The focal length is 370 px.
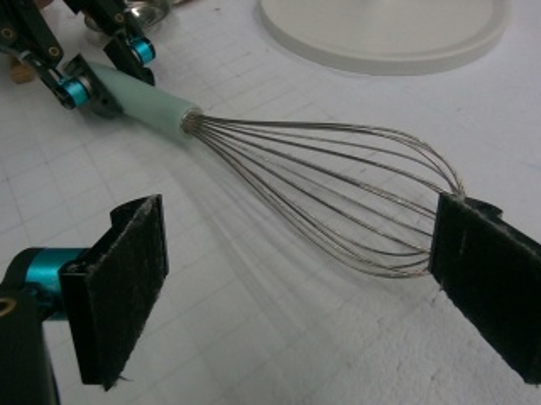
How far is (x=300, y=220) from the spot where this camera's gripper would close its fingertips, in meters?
0.082

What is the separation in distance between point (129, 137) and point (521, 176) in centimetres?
23.5

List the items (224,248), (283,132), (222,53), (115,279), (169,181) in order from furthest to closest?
1. (222,53)
2. (283,132)
3. (169,181)
4. (224,248)
5. (115,279)

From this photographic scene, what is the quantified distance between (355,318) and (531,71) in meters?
0.231

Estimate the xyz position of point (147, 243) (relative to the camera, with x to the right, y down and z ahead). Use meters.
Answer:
(-0.031, 0.010, 0.091)

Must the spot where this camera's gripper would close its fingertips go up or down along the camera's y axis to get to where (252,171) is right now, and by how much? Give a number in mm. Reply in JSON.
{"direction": "up", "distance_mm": 25}

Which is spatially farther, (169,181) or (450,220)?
(169,181)

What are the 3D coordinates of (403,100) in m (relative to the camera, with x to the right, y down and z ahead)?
(0.089, -0.069, 0.250)

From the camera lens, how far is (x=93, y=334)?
0.216 ft

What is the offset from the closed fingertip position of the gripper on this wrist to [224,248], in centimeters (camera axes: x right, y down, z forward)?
(-2.9, 1.7, 7.3)

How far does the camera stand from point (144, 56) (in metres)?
0.240

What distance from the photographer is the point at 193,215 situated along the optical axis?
0.198 meters

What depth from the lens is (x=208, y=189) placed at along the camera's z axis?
208 mm

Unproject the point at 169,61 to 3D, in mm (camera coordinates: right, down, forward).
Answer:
(-79, -111, 285)

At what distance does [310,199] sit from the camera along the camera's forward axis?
20.2 centimetres

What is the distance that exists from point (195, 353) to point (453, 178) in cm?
16.5

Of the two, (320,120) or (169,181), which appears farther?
(320,120)

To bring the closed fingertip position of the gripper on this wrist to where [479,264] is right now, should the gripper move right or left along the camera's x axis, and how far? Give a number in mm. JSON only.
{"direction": "right", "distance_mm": 41}

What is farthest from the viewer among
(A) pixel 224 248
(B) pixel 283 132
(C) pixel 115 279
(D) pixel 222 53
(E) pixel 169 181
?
(D) pixel 222 53

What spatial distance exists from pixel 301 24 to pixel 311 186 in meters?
0.158

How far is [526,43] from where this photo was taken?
0.938 feet

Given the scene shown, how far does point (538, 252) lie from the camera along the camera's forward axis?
0.069 meters

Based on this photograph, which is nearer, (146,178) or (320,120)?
(146,178)

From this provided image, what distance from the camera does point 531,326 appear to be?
2.72 inches

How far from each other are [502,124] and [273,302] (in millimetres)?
185

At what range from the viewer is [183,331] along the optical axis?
6.35 inches

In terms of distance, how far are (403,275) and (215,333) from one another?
0.297 feet
